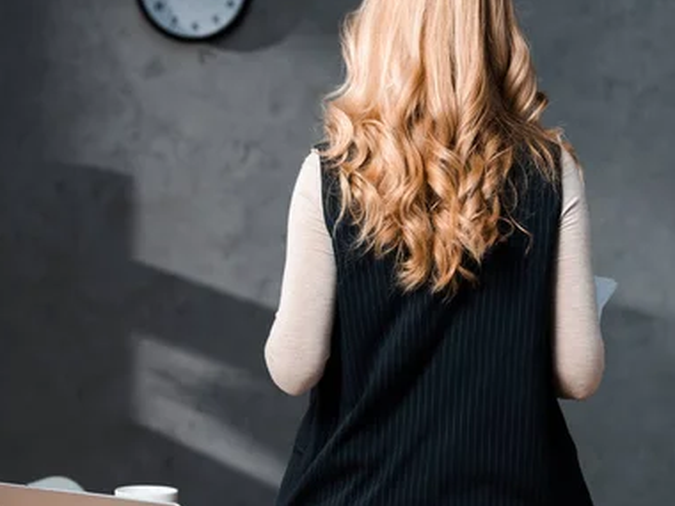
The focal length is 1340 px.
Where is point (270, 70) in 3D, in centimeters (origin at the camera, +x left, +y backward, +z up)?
(19, -380, 52)

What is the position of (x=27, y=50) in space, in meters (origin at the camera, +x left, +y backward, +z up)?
(0.88, -3.85, 0.58)

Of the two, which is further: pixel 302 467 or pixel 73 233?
pixel 73 233

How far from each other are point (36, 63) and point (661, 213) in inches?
71.7

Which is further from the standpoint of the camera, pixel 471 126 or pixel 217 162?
pixel 217 162

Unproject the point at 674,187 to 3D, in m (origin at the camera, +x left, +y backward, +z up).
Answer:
(-0.95, -3.76, 0.19)

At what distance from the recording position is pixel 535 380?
164 centimetres

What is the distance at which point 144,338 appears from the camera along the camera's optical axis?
3.83m

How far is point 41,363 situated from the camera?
3842 mm

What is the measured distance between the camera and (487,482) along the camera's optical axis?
64.2 inches

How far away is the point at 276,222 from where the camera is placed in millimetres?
3818

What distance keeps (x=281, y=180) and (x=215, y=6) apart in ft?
1.71

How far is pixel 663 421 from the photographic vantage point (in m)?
3.76

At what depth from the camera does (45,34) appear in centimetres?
385

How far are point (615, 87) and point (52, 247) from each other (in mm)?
1656

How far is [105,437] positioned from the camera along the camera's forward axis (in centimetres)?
383

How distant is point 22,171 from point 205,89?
22.5 inches

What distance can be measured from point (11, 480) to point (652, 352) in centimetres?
186

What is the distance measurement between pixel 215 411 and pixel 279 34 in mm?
1079

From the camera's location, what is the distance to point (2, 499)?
1545 mm

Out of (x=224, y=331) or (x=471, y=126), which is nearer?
(x=471, y=126)
